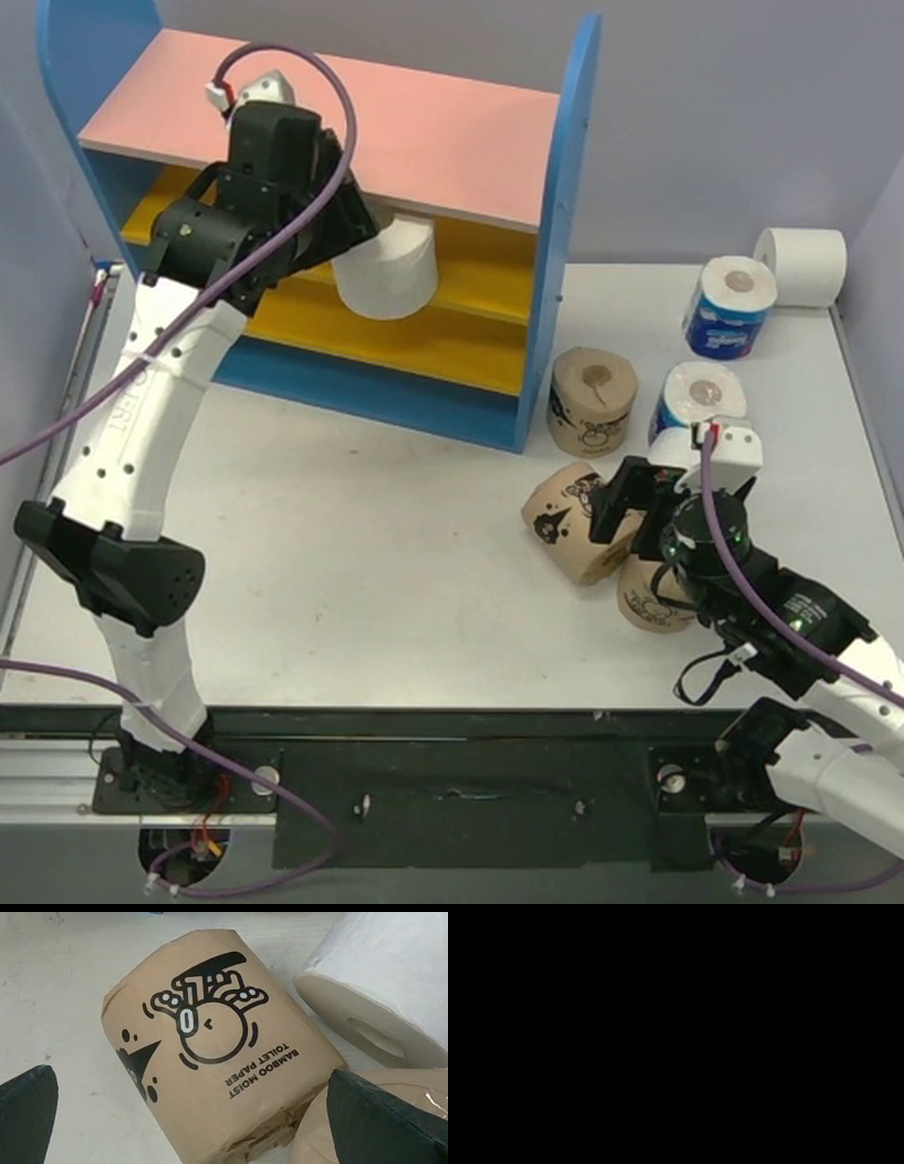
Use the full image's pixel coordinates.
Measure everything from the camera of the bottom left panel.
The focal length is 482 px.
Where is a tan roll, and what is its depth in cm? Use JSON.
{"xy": [222, 1052], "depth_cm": 24.0}
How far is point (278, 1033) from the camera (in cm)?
24.3
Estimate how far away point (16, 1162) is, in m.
0.114
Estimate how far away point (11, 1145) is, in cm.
11.2
